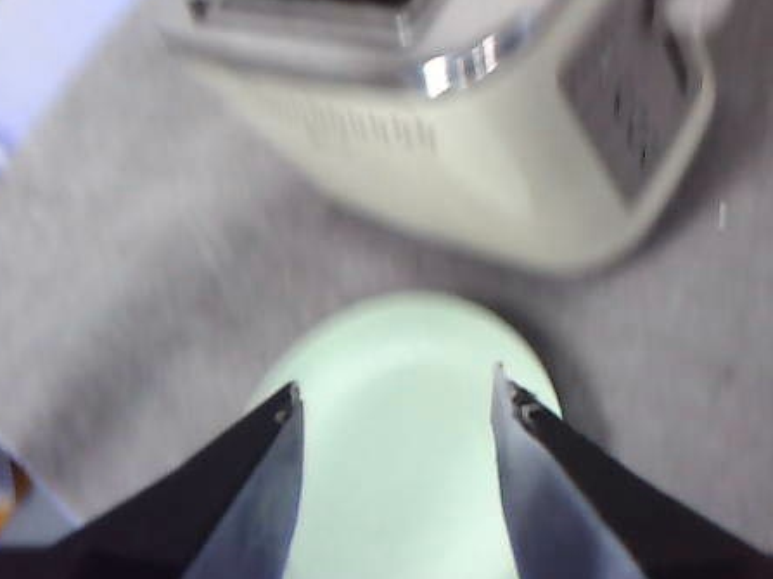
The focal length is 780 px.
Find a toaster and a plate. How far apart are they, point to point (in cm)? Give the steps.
Toaster: at (483, 82), depth ≈ 29.1 cm
Plate: at (398, 517), depth ≈ 40.5 cm
Gap across the image ≈ 20.4 cm
Depth gap = 40.5 - 29.1 = 11.4 cm
Straight-line distance = √(gap across the image² + depth gap²) = √(20.4² + 11.4²) = 23.4 cm
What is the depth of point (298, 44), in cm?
34.5
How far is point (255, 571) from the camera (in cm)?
10.0
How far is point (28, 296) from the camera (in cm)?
68.3
